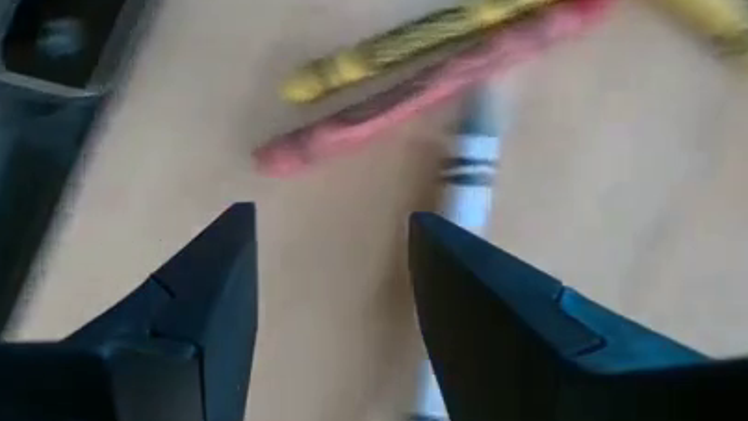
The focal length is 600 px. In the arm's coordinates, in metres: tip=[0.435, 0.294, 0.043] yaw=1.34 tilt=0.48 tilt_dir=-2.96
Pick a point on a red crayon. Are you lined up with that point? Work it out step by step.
Red crayon: at (513, 43)
Where the gripper would land: (370, 217)
Offset right in the picture ≈ 0.035 m
Offset up in the picture ≈ 0.042 m
Picture right, in the arm's axes = (cos(yaw), sin(yaw)) = (cos(1.34), sin(1.34)) = (0.229, 0.973)
Picture up, in the arm's axes = (-sin(yaw), cos(yaw)) = (-0.973, 0.229)
Move = offset right × picture right + offset up × picture up = 0.035 × (0.229, 0.973) + 0.042 × (-0.973, 0.229) = (-0.033, 0.044) m
Target = tip + move = (0.435, 0.294) + (-0.033, 0.044) = (0.402, 0.338) m
Distance to move = √((-0.033)² + 0.044²) = 0.055 m
Lined up (within 0.02 m)? 0.055 ≥ 0.02, so no
